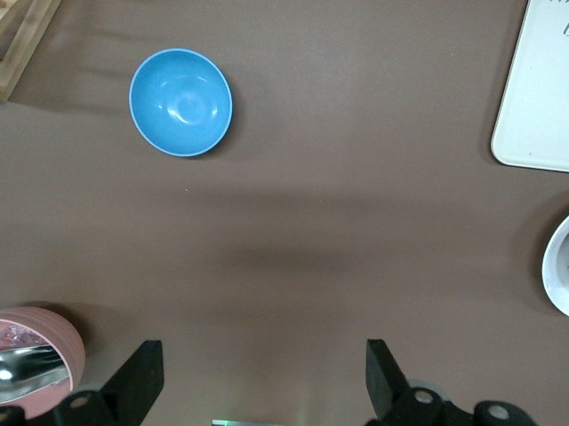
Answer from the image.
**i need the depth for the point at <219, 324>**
Close to 58.4 centimetres.

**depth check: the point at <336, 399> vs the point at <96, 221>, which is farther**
The farther one is the point at <336, 399>.

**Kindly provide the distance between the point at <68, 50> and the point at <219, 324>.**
~46.9 centimetres

